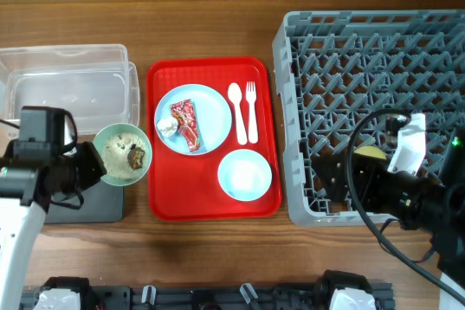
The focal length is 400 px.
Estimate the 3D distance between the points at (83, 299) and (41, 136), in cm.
32.0
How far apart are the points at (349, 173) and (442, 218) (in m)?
0.119
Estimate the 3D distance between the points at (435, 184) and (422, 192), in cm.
3.0
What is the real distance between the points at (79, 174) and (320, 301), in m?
0.486
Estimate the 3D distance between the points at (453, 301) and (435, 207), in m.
0.103
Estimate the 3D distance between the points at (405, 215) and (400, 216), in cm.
1.0
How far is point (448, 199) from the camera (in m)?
0.428
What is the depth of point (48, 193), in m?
0.497
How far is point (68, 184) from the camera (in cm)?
60.3
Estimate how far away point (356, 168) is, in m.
0.495
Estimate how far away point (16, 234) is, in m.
0.448
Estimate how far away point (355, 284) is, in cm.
69.2
